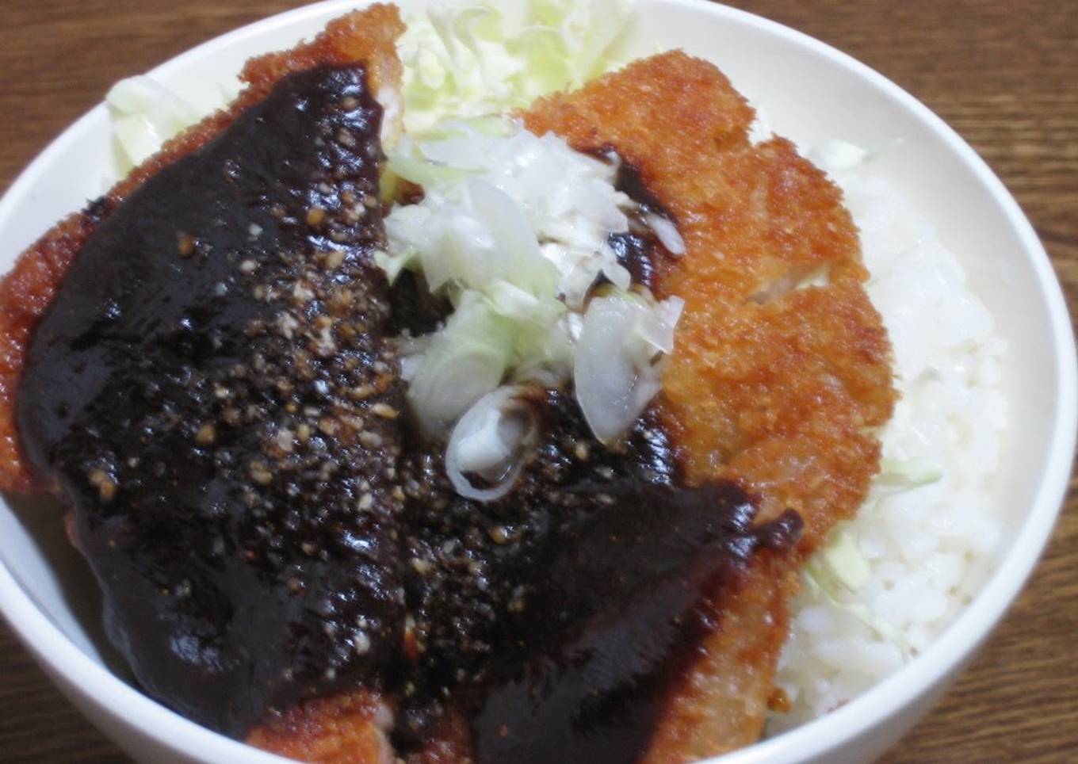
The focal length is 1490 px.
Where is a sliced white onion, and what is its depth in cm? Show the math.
Pixel: (613, 365)
Endpoints: (611, 441), (617, 293)
Span in the image = √((617 − 611)² + (441 − 293)²) = 148 px
Physical span ≈ 2.1 cm
Depth = focal length × physical span ÷ span in the image = 1490 × 2.1 ÷ 148 = 21.1 cm
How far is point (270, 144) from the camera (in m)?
0.22
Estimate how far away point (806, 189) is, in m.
0.24
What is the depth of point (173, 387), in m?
0.20
